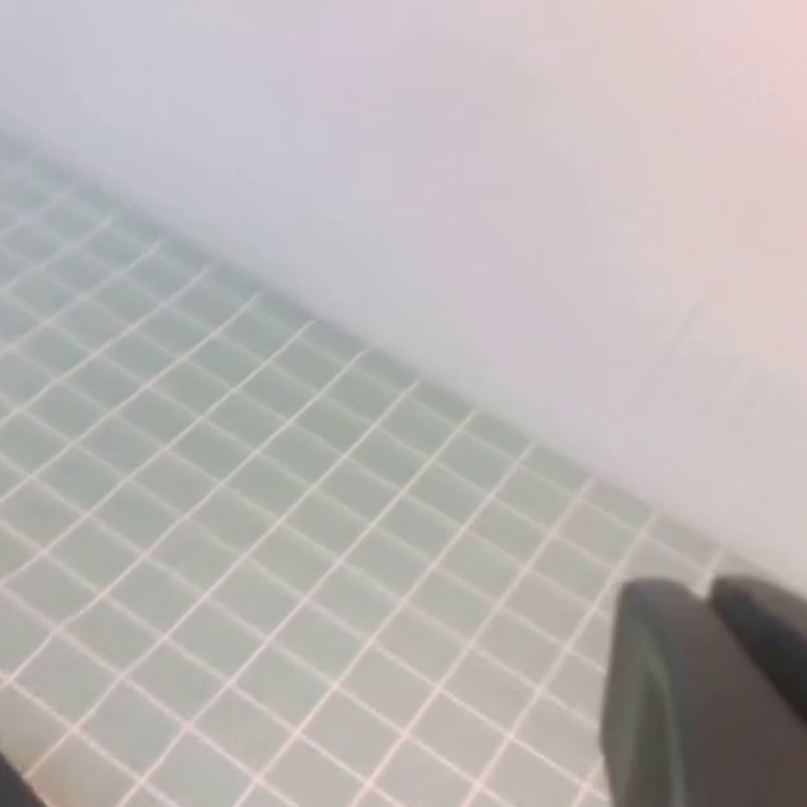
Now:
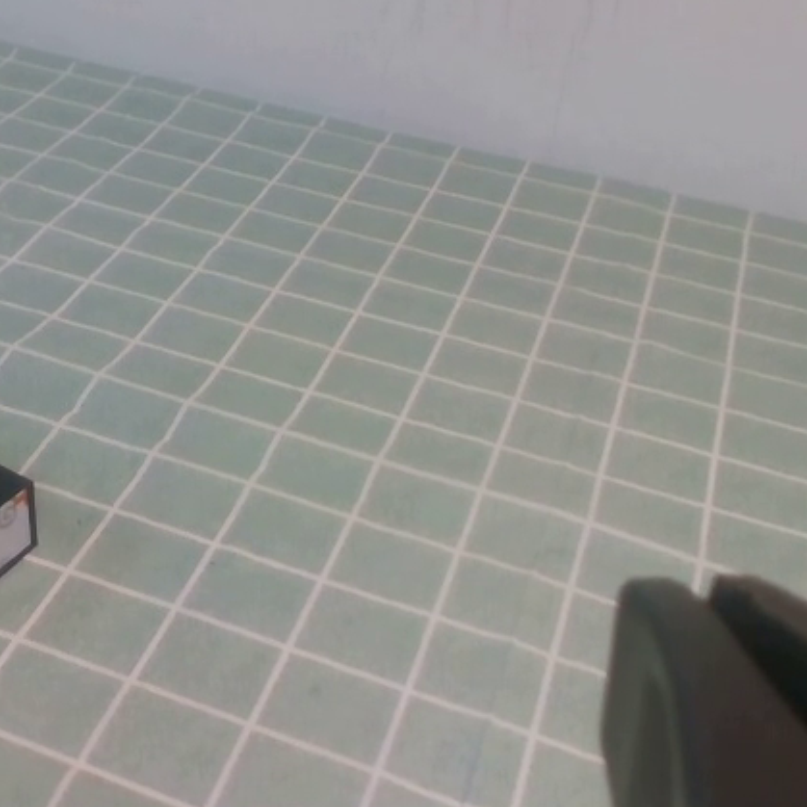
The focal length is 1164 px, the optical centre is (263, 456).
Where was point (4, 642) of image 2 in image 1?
out of view
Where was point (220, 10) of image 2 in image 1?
[481, 308]
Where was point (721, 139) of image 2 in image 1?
out of view
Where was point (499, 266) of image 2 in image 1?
hidden
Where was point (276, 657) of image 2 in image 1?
out of view
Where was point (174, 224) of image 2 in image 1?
[385, 527]
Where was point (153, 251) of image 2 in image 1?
[358, 563]
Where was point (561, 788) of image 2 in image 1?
out of view
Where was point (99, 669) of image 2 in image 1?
out of view
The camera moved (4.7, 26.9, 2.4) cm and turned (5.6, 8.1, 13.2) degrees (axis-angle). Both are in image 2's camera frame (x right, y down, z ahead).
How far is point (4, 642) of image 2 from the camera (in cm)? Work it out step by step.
In image 1: out of view, so can't triangulate
Depth ≈ 48.0 cm
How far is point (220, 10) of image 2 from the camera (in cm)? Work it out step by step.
In image 1: (481, 308)
Lens distortion: small
Corrected for the turn = (481, 308) rotated by (-5.6, -8.1, -13.2) degrees = (289, 397)
Shift in y = 397 - 10 = 387 px
Pixels from centre = 397 - 456 = -59 px
Depth = (focal length * move down - pixels from centre * move ahead) / shift = (1164 * 26.9 - (-59) * 2.4) / 387 = (31311.6 - (-141.6)) / 387 = 31453.2 / 387 = 81.3 cm
